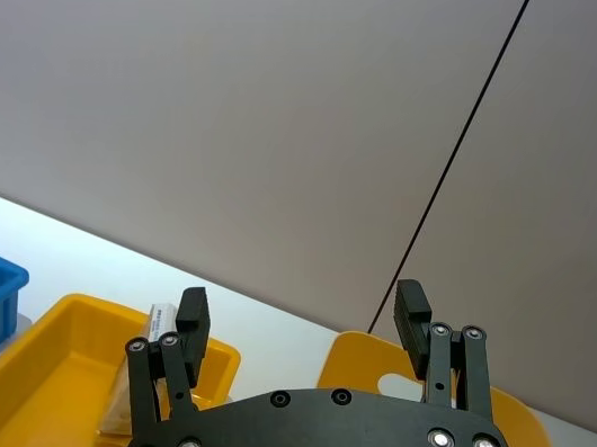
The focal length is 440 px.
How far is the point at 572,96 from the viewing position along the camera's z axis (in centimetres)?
43.6

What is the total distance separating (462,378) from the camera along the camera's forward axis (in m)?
0.143

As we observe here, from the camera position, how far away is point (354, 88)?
481mm

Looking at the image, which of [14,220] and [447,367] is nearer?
[447,367]

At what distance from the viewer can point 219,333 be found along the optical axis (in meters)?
0.526

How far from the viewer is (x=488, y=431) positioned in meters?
0.110

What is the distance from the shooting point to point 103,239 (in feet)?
2.032

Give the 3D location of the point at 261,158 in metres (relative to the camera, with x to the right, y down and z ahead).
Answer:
(-0.044, -0.079, 0.536)

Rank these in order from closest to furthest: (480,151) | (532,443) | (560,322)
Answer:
(532,443) → (480,151) → (560,322)

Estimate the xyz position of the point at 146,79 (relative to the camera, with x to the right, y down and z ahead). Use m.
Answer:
(-0.179, -0.170, 0.518)

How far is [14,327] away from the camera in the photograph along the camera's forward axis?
1.394 feet

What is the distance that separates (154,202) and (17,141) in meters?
0.205

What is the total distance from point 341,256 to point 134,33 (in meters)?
0.362

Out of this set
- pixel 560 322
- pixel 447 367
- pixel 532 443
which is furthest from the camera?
pixel 560 322

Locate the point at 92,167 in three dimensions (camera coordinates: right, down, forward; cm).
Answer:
(-27.5, -7.5, 58.3)

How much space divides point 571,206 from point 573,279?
0.311 feet

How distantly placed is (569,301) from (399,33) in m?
0.370

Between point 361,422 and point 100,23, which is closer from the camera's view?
point 361,422

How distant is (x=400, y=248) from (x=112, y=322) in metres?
0.341

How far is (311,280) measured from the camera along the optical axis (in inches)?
23.59

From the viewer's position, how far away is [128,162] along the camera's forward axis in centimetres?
57.1

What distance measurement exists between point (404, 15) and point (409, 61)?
4.4 cm

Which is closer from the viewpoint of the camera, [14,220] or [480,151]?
[480,151]
